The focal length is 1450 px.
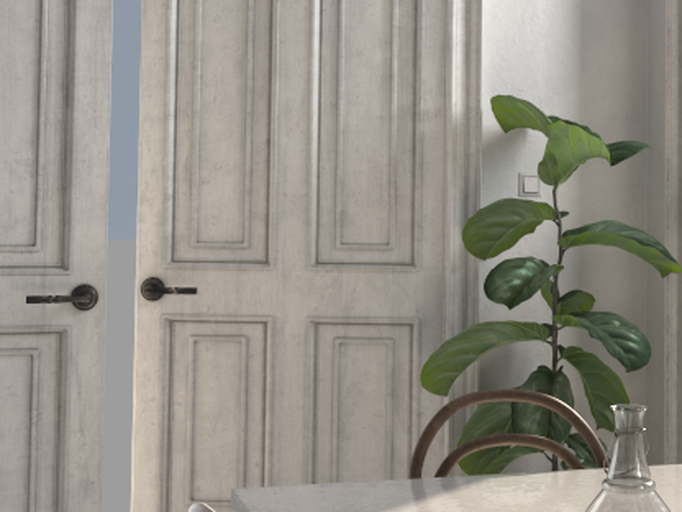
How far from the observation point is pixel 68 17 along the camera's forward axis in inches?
180

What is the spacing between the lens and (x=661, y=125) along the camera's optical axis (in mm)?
4807

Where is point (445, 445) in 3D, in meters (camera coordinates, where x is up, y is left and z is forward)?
(-0.62, -0.34, 4.82)

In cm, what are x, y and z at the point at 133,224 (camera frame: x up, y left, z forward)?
(103, 631, 4587)

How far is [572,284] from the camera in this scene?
4894mm

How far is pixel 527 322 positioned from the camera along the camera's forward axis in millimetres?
4479

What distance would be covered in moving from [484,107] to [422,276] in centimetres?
60

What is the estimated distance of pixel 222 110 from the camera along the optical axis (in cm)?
496

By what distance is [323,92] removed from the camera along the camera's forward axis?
489 centimetres

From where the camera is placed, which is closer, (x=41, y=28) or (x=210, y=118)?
(x=41, y=28)

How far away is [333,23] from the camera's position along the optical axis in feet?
16.0

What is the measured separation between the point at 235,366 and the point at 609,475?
118 inches

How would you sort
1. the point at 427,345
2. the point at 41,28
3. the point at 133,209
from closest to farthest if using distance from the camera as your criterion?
the point at 41,28
the point at 427,345
the point at 133,209

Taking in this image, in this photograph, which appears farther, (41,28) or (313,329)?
(313,329)

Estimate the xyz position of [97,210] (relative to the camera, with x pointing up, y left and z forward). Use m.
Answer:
(0.14, 0.74, 4.59)

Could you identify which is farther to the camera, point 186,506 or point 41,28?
point 186,506

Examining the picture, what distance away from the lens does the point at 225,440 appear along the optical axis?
500 cm

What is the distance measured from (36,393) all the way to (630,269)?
6.43 feet

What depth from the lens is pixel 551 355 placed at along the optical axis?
4.89m

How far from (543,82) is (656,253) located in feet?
2.50

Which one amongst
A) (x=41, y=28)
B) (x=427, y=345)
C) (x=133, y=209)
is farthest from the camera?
(x=133, y=209)

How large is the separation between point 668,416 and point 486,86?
124 centimetres

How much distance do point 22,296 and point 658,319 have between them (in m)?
2.04
